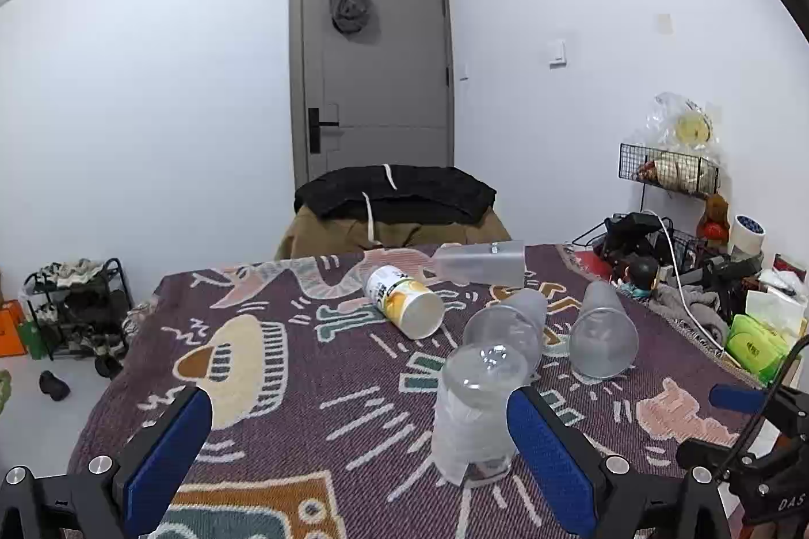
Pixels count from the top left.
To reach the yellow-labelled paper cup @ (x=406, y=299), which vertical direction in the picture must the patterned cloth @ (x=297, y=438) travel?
up
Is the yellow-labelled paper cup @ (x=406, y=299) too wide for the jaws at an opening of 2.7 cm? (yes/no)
yes
